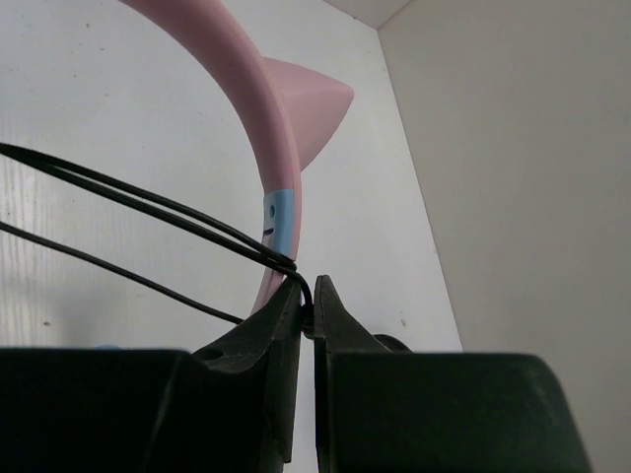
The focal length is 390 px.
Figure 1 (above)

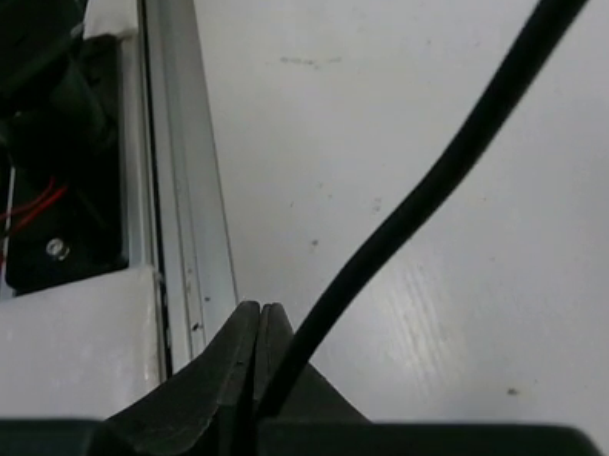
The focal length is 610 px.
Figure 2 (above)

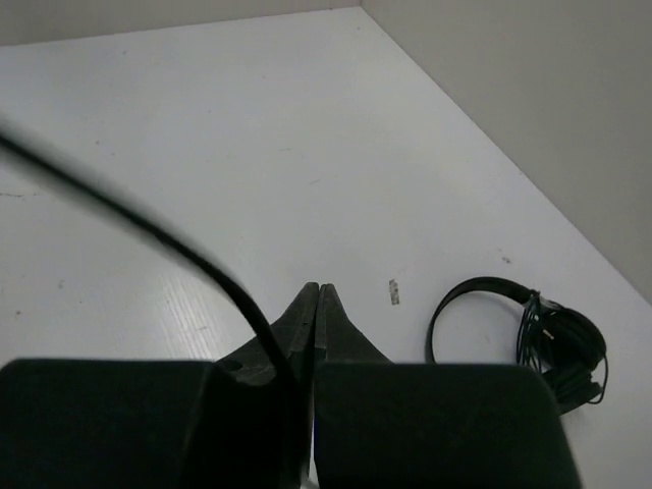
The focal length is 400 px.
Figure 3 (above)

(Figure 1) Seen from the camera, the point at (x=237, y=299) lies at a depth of 0.402 m.
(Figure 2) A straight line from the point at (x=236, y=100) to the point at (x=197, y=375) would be 0.312 m long.
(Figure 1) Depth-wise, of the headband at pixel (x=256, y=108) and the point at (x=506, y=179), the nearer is the headband at pixel (x=256, y=108).
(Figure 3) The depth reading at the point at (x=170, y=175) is 0.472 m.
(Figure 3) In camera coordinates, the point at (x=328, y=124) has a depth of 0.577 m.
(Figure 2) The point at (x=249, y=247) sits 0.325 m from the camera.
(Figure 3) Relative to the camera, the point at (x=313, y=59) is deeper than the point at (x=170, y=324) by 0.278 m.
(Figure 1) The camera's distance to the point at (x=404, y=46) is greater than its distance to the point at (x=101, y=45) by 0.362 m.
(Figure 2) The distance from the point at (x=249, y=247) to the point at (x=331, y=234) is 0.044 m.
